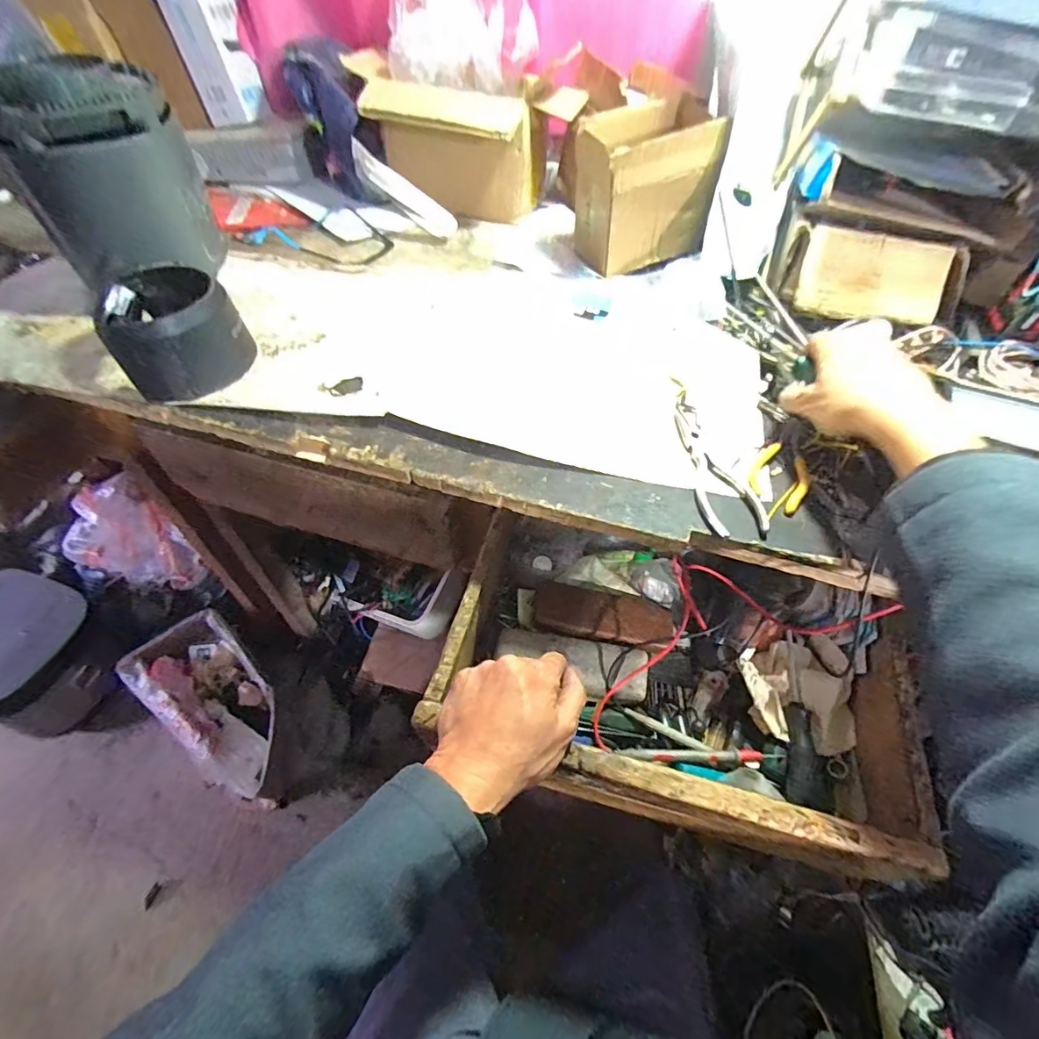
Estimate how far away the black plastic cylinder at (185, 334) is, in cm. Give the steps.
Endpoints: (138, 272), (209, 395)
Actual size ≈ 14.3 cm
Size in pixels = sqrt((209 - 138)^2 + (395 - 272)^2) = 142 px
Focal length ≈ 500 px
Distance = focal length * actual size / size in pixels = 500 * 14.3 / 142 = 50.4 cm
